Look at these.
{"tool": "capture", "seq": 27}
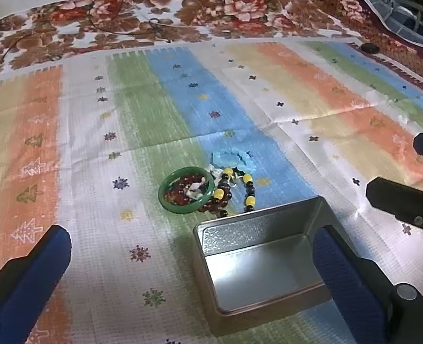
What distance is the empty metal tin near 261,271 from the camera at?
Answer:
31.2 centimetres
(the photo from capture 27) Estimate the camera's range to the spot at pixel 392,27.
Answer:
110.1 centimetres
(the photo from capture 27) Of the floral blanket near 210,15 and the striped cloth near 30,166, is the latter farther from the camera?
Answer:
No
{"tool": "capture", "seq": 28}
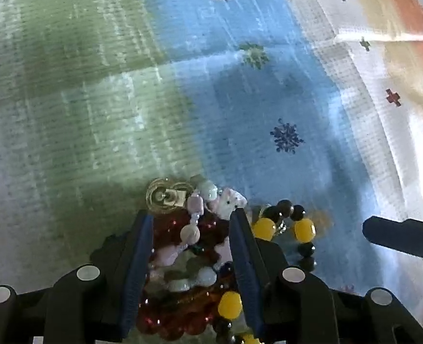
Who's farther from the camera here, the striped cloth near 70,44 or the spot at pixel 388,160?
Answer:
The spot at pixel 388,160
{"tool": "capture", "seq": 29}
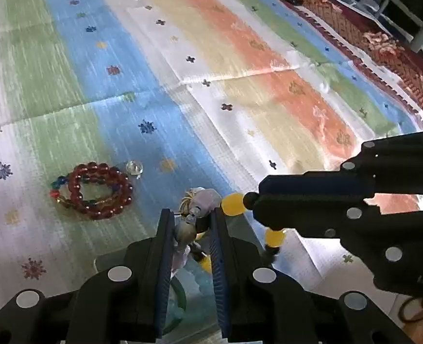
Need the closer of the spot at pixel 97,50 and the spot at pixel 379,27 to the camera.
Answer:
The spot at pixel 97,50
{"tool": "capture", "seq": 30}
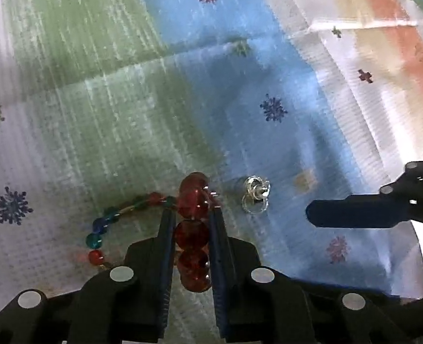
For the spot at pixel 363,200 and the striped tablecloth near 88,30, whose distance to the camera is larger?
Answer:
The striped tablecloth near 88,30
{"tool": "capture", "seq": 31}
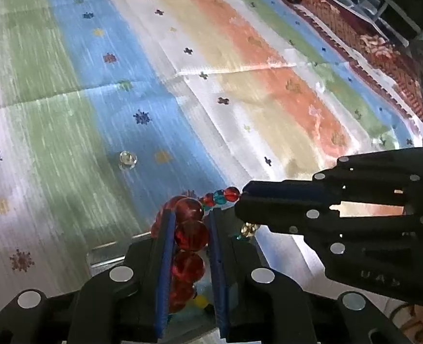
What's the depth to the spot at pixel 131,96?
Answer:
37.5 centimetres
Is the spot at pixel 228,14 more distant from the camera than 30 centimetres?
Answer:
Yes
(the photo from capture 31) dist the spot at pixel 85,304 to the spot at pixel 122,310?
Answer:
1.0 centimetres
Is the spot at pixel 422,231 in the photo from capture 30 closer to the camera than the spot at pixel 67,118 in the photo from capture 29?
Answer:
Yes
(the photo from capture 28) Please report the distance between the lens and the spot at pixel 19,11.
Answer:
13.8 centimetres
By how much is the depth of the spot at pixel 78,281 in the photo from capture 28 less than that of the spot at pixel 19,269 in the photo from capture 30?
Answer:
6.5 centimetres
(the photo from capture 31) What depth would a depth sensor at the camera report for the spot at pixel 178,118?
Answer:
39.0 centimetres
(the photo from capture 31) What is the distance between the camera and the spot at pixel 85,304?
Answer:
6.7 centimetres
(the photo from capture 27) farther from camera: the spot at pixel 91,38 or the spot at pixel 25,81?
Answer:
The spot at pixel 91,38
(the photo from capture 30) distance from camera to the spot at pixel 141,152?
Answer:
18.1 centimetres
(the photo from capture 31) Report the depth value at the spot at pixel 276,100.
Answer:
50.8 centimetres
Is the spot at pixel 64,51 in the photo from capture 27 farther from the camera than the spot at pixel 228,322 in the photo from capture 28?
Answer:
Yes
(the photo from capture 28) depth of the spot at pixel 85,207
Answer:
13.8 centimetres
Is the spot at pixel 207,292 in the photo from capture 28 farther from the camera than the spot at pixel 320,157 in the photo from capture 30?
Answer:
No
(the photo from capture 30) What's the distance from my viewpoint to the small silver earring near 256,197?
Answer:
20.1 centimetres
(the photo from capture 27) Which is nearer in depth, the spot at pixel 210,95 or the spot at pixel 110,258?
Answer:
The spot at pixel 110,258
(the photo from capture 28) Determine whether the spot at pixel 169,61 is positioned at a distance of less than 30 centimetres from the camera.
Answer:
Yes
